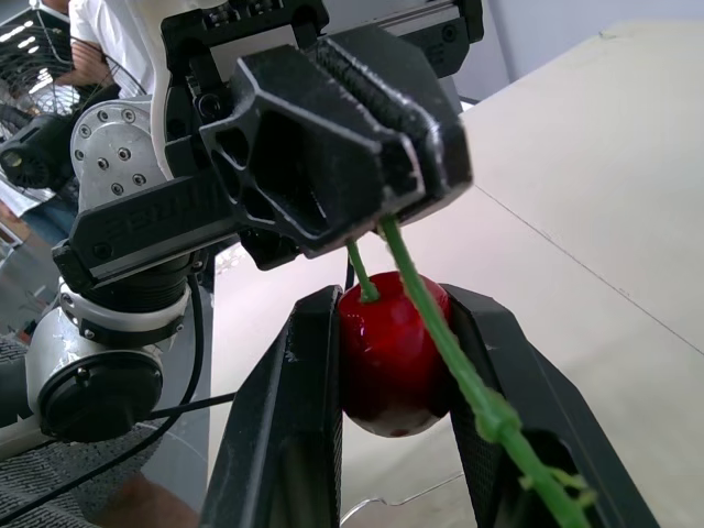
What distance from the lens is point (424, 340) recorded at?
7.5cm

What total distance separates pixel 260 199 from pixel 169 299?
0.189m

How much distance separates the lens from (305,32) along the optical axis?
0.110m

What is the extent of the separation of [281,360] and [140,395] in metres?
0.226

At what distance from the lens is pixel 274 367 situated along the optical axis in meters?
0.066

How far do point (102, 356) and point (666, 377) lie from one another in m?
0.346

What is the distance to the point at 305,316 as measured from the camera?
0.074m

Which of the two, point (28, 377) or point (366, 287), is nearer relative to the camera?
point (366, 287)

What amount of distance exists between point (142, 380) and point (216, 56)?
20.6 cm

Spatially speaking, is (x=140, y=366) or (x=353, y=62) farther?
(x=140, y=366)

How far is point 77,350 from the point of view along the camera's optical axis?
0.752 feet

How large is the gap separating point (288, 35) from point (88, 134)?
0.388ft

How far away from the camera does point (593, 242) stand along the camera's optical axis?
1.305 feet

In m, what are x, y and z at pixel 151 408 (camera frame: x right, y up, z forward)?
(-0.124, -0.088, 0.263)

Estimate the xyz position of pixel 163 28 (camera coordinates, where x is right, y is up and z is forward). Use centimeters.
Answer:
(-4.5, 5.7, 10.2)

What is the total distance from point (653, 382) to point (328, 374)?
0.996 ft

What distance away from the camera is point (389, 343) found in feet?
0.244

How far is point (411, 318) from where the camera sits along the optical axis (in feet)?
0.249

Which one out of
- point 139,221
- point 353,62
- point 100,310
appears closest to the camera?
point 353,62

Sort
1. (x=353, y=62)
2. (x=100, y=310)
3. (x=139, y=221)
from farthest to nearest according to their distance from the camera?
(x=100, y=310) > (x=139, y=221) > (x=353, y=62)

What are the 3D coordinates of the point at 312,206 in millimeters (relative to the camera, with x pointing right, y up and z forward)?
(-6, 9, 69)

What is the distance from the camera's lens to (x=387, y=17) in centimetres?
11.2

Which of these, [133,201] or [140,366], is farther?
[140,366]
